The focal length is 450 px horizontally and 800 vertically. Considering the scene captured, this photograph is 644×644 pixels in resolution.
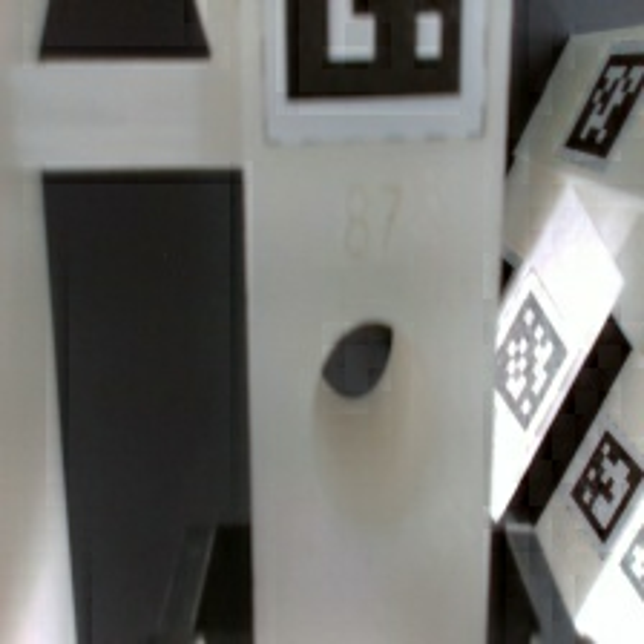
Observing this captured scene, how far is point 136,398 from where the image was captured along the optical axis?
171 millimetres

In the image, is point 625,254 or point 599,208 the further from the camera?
point 625,254

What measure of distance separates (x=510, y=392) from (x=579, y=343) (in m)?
0.02

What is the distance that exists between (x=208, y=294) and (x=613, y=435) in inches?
6.31

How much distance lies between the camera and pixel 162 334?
16.8cm

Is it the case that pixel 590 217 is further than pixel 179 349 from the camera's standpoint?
No

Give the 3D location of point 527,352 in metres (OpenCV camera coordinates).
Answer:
(0.066, 0.007, 0.151)

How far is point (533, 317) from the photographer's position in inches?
5.86

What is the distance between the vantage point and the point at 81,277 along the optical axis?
16.3 cm

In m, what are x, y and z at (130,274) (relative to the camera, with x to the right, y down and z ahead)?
(-0.071, -0.009, 0.164)

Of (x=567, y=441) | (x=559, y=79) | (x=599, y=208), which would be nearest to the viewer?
(x=599, y=208)

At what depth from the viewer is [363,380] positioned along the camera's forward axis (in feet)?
0.58

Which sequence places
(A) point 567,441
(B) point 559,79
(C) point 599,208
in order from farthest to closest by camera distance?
(A) point 567,441
(B) point 559,79
(C) point 599,208

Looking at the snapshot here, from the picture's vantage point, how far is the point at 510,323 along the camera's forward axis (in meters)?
0.15

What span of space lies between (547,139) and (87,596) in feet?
0.66

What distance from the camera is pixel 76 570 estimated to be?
180 millimetres

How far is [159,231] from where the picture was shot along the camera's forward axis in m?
0.16

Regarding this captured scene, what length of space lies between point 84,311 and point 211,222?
1.94 inches

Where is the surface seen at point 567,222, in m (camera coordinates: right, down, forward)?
(0.076, -0.017, 0.144)

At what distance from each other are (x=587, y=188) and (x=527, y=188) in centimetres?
2.6

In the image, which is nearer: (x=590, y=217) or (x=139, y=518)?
(x=590, y=217)

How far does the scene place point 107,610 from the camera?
18.2 cm
